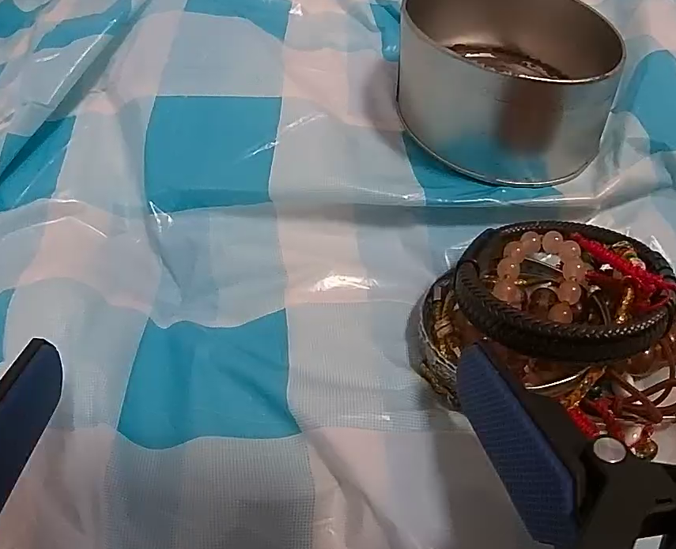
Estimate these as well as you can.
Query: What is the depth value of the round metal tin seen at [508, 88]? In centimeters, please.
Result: 14.9 cm from the camera.
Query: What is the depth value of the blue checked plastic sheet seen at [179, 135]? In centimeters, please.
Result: 18.5 cm from the camera.
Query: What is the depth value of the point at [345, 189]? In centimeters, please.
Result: 17.7 cm from the camera.
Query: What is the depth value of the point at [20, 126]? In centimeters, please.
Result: 18.1 cm from the camera.
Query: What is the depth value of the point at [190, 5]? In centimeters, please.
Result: 21.2 cm from the camera.
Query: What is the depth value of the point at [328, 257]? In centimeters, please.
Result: 17.3 cm from the camera.
